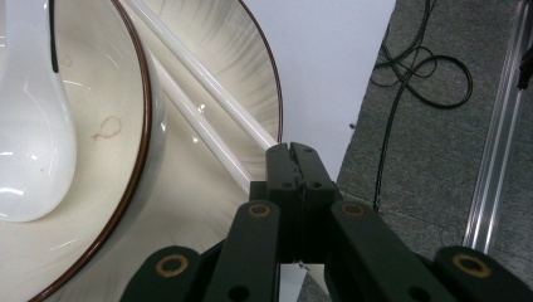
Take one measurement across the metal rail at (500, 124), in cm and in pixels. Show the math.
Physical size: about 9.0 cm
Edge pixels: (490, 122), (515, 128)
Size in the image = sqrt((515 - 490)^2 + (128 - 122)^2) = 26 px
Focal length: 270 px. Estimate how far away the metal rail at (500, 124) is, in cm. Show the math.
Distance = focal length * physical size / size in the image = 270 * 9.0 / 26 = 93.5 cm
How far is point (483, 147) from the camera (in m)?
0.921
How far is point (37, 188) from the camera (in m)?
0.111
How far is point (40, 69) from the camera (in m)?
0.091
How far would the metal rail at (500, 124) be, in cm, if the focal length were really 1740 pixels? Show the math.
Distance = focal length * physical size / size in the image = 1740 * 9.0 / 26 = 602.3 cm
